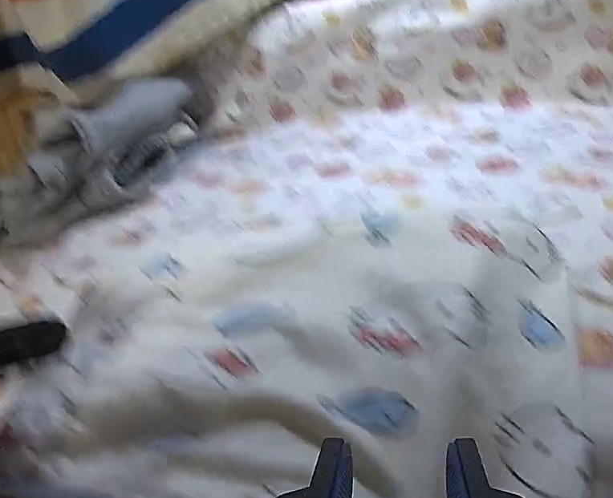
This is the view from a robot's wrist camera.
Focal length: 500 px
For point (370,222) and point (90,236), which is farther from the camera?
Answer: Point (90,236).
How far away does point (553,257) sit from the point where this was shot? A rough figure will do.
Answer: 216 millimeters.
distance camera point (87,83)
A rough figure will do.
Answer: 565 millimeters.
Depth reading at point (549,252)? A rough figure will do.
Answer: 217 millimeters.
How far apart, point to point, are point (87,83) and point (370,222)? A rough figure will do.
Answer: 494 millimeters.
